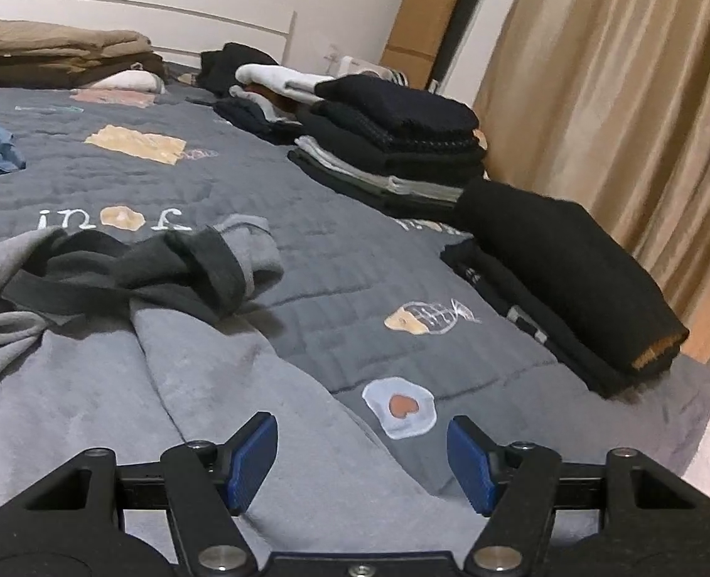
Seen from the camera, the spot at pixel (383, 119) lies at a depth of 0.793 m.
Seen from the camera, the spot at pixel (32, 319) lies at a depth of 0.278 m.
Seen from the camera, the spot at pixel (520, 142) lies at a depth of 1.642 m.
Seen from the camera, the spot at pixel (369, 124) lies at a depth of 0.819 m.
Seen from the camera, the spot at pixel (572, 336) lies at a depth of 0.525 m.
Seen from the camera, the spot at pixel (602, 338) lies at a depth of 0.494 m.
